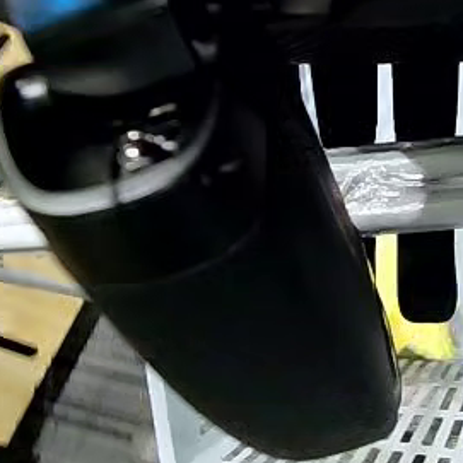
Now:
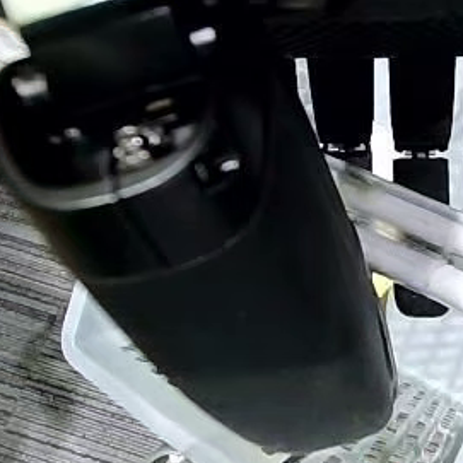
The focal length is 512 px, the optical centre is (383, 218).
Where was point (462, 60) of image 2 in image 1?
on the gripper
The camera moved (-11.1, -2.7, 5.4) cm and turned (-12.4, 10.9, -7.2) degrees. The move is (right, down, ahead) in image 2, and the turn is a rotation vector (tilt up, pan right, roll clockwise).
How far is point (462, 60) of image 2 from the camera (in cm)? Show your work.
Match in image 1: it moves with the camera, so can't triangulate
Depth: about 10.3 cm
